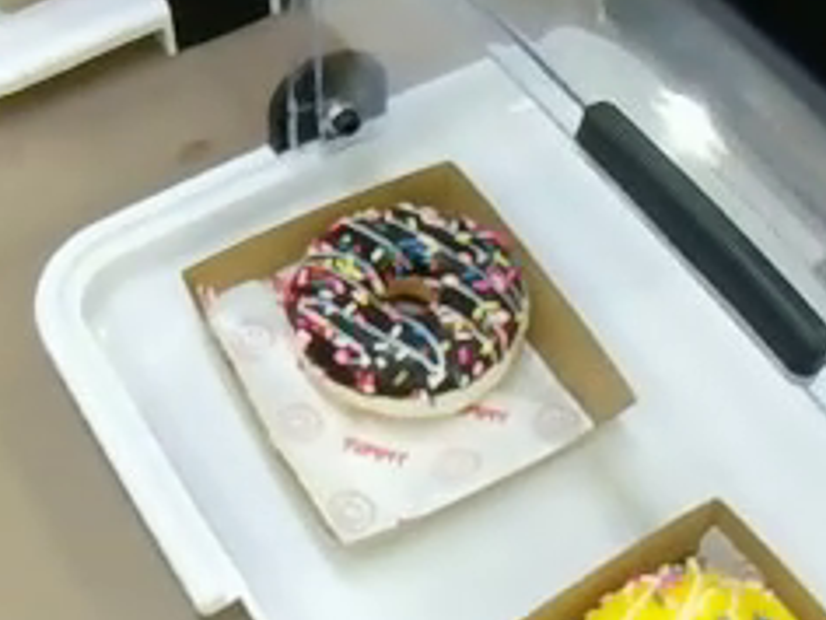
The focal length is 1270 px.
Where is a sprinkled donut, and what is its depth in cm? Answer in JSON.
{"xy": [407, 302], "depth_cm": 48.9}
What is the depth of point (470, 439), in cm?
50.1
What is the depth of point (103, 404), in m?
0.474
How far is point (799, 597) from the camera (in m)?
0.441
